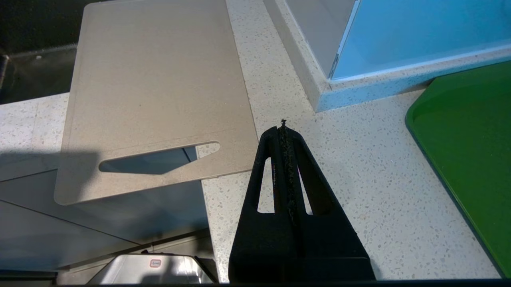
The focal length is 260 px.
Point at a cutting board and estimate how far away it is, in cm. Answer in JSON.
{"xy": [158, 99], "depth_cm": 36.8}
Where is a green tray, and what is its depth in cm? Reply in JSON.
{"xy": [458, 114], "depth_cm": 35.7}
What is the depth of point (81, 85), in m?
0.378
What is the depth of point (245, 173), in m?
0.319
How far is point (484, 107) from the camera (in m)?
0.361
